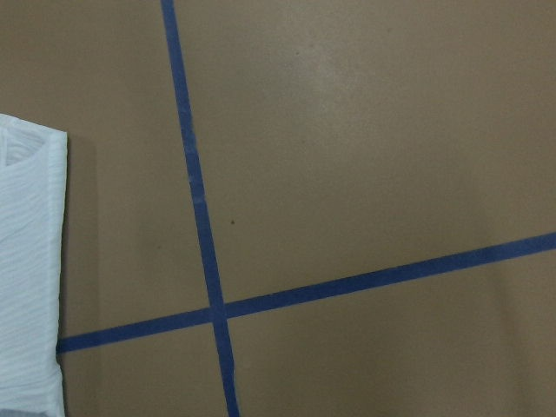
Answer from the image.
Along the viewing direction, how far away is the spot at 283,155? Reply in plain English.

Looks like 0.281m.

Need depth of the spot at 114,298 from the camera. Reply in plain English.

Depth: 0.279m.

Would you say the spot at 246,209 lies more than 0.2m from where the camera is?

Yes.

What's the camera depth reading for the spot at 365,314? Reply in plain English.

Around 0.255m.

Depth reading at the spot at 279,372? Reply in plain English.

The depth is 0.257m.

